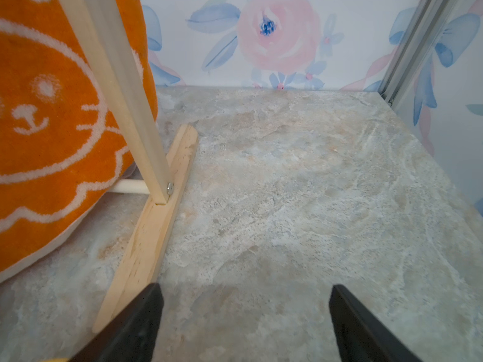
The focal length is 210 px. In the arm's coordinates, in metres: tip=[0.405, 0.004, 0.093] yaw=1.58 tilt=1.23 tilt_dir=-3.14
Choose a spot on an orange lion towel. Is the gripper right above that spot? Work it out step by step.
Orange lion towel: pixel (48, 154)
Spot straight below the gripper: (248, 332)
Error right in the picture ≈ -0.156 m
Error up in the picture ≈ 0.090 m
Picture right, in the arm's axes = (cos(yaw), sin(yaw)) = (cos(1.58), sin(1.58)) = (-0.009, 1.000)
Picture up, in the arm's axes = (-sin(yaw), cos(yaw)) = (-1.000, -0.009)
Move = error right × picture right + error up × picture up = -0.156 × (-0.009, 1.000) + 0.090 × (-1.000, -0.009) = (-0.089, -0.157) m
Target = tip + move = (0.405, 0.004) + (-0.089, -0.157) = (0.316, -0.153) m
Length of the move = √((-0.089)² + (-0.157)²) = 0.180 m
Lined up (within 0.02 m)? 0.180 ≥ 0.02, so no
